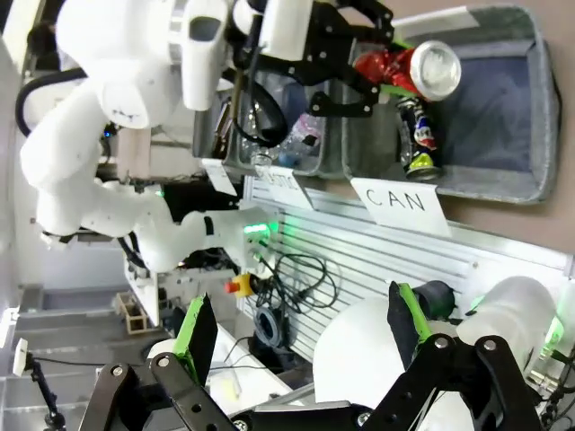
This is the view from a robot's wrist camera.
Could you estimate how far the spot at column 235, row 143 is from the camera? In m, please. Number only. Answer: 0.734
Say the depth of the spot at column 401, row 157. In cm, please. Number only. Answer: 42.7
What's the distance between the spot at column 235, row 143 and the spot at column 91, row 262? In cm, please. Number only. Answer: 548.3
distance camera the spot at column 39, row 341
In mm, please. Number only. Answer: 3115
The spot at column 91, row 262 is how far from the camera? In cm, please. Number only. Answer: 499.8
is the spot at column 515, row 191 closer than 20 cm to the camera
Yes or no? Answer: no
